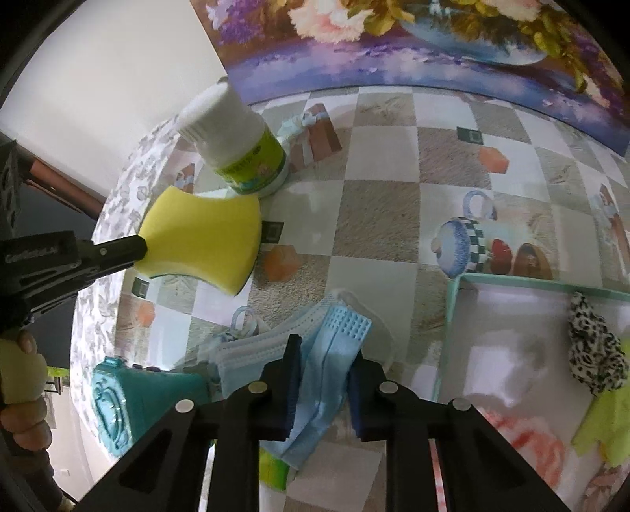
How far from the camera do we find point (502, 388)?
113 millimetres

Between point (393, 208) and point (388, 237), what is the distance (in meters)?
0.024

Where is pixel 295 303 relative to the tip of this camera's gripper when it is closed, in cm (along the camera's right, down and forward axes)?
(-1.8, -1.8, 4.8)

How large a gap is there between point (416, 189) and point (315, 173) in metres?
0.089

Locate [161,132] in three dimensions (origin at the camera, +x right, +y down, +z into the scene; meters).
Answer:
(-0.336, -0.309, 0.364)

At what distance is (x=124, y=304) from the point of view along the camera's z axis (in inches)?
8.66

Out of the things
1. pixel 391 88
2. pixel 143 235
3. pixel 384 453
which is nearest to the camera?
pixel 384 453

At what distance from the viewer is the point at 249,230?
0.164 meters

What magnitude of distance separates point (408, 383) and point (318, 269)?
0.103m

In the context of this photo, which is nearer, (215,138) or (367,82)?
(215,138)

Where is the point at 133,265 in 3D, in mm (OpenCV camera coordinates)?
(-141, -9, 144)

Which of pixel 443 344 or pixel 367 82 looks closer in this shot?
pixel 443 344

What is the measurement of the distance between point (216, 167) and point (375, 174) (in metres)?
0.128

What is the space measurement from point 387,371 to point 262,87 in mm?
352

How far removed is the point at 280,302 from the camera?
0.181 metres

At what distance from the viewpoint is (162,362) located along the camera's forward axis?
0.205 meters

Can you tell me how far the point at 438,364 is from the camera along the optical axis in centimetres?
13.6

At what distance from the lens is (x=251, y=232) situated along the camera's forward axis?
16.5cm

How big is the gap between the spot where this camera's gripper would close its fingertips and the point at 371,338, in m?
0.042

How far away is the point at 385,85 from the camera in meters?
0.209

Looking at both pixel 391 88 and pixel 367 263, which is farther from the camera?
pixel 391 88

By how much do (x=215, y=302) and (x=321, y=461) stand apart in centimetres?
15.9

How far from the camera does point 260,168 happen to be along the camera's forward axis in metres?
0.176

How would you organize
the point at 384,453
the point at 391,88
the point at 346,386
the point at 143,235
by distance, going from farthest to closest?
the point at 391,88
the point at 143,235
the point at 384,453
the point at 346,386

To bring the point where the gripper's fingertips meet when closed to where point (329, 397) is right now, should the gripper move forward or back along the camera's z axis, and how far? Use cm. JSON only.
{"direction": "back", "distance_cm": 3.3}

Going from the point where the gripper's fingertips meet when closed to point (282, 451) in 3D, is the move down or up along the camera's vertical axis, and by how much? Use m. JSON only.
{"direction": "down", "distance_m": 0.045}

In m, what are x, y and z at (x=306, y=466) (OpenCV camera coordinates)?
(-0.009, 0.142, 0.142)
